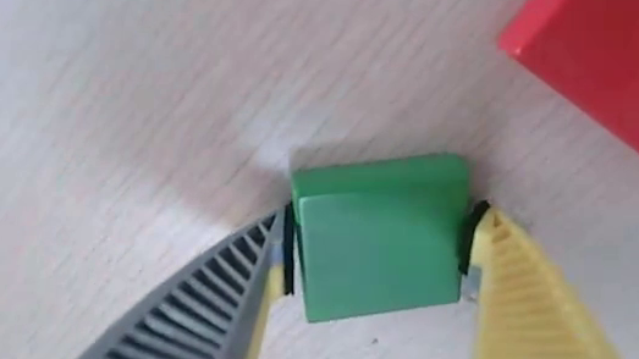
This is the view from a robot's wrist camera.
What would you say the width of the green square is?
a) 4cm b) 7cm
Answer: a
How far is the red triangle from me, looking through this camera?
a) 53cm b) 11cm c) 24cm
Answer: b
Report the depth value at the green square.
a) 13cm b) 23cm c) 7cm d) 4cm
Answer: a
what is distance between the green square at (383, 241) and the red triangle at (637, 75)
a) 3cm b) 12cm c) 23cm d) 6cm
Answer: d
